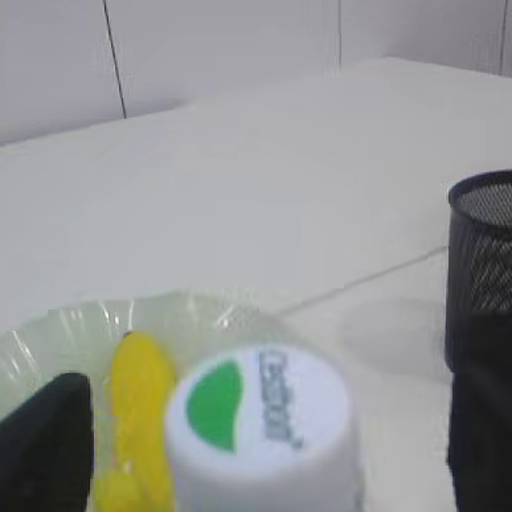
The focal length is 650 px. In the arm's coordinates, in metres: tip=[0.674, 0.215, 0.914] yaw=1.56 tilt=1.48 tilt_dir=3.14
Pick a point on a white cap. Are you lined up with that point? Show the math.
White cap: pixel (258, 413)
Going straight down, the gripper lands at: (273, 415)
Offset right in the picture ≈ -0.002 m
Offset up in the picture ≈ -0.014 m
Picture right, in the arm's axes = (cos(yaw), sin(yaw)) = (cos(1.56), sin(1.56)) = (0.011, 1.000)
Picture up, in the arm's axes = (-sin(yaw), cos(yaw)) = (-1.000, 0.011)
Move = offset right × picture right + offset up × picture up = -0.002 × (0.011, 1.000) + (-0.014) × (-1.000, 0.011) = (0.014, -0.002) m
Target = tip + move = (0.674, 0.215) + (0.014, -0.002) = (0.688, 0.213) m
Length of the move = √(0.014² + (-0.002)²) = 0.014 m
Lined up (within 0.02 m)? 0.014 < 0.02, so yes
